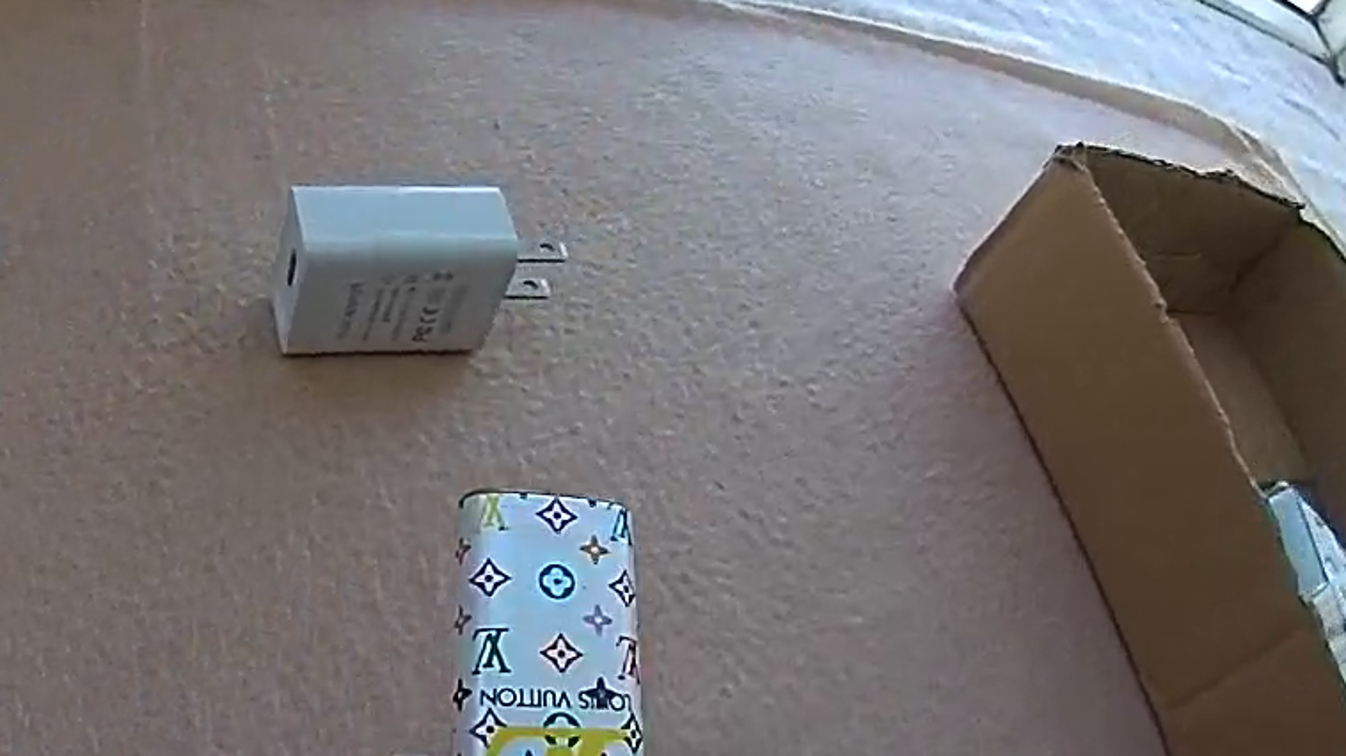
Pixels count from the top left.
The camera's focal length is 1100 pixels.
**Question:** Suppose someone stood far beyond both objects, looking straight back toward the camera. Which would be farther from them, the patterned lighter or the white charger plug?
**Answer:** the patterned lighter

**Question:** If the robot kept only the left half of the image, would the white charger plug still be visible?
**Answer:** yes

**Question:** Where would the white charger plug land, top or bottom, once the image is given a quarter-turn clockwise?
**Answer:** top

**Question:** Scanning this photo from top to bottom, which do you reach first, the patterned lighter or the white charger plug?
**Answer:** the white charger plug

